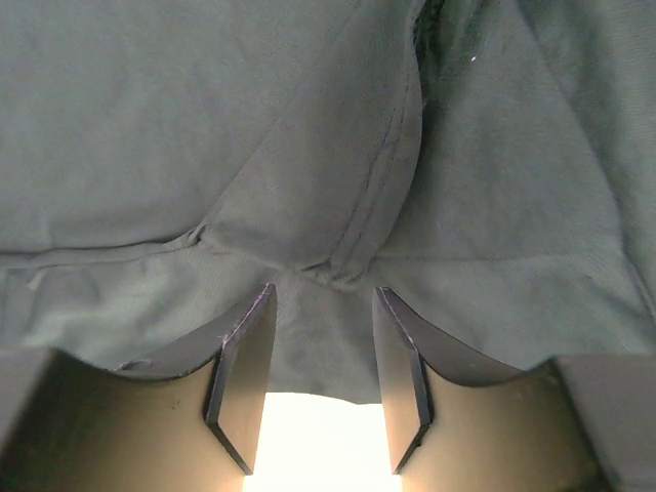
### What's the straight distance from point (414, 23) over to point (468, 314)? Answer in inches.
4.5

### what is the distance from camera to point (468, 314) minus the distance to point (414, 23)
Answer in inches.
1.3

### please estimate depth for point (623, 117)
Answer in inches.
5.1

